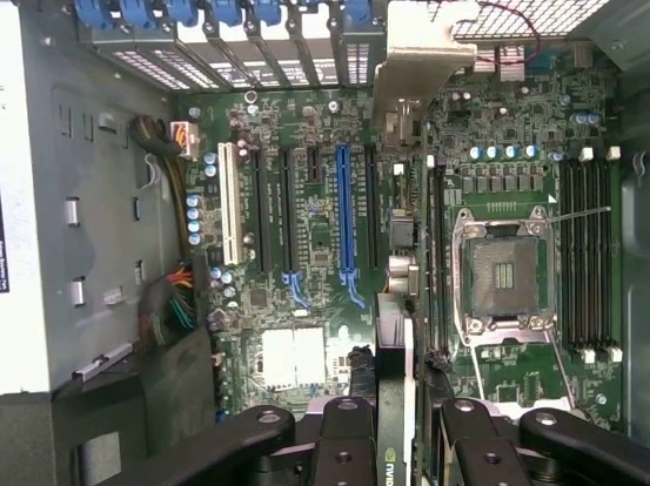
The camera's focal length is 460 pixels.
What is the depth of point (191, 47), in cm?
23.9
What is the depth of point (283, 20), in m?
0.225
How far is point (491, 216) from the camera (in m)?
0.342
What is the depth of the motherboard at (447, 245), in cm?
34.1
